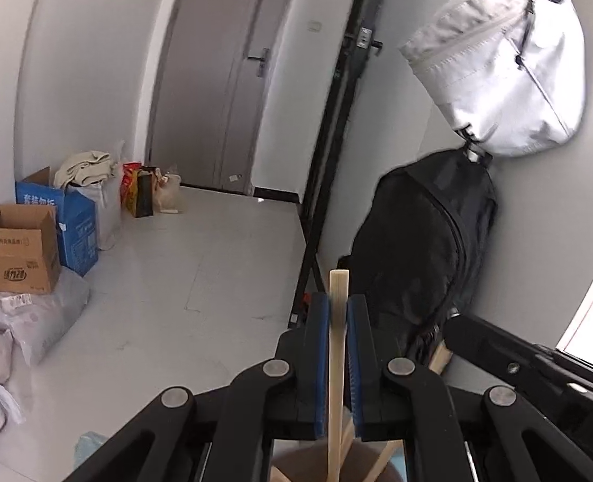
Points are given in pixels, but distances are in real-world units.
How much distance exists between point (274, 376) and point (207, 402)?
0.061ft

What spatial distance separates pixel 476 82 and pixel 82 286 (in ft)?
3.948

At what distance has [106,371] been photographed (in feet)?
2.513

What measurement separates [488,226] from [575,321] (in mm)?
185

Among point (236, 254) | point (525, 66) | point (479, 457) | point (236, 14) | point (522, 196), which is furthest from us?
point (236, 14)

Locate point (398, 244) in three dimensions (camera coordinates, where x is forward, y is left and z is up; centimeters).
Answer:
(43.5, -14.0, -0.5)

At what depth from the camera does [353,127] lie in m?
1.242

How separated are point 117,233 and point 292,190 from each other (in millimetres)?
1355

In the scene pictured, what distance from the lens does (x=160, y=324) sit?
1.013 meters

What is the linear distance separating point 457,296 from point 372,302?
12.1 centimetres

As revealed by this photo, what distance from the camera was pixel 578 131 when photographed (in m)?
0.262

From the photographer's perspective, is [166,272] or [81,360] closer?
[81,360]

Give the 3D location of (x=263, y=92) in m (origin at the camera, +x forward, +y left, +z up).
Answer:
(2.112, 0.250, 1.027)

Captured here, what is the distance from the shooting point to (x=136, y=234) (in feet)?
4.913

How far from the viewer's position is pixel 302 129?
87.27 inches

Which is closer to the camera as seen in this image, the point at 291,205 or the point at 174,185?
the point at 174,185

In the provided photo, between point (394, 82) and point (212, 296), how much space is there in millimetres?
991

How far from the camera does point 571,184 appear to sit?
0.912 feet

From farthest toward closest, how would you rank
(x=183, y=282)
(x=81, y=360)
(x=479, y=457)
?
(x=183, y=282)
(x=81, y=360)
(x=479, y=457)

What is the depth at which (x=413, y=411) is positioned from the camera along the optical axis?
59 millimetres

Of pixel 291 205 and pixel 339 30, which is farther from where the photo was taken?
pixel 291 205

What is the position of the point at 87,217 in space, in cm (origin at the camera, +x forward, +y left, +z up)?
(107.3, 81.3, 7.7)

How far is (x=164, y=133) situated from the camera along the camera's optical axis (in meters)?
2.180
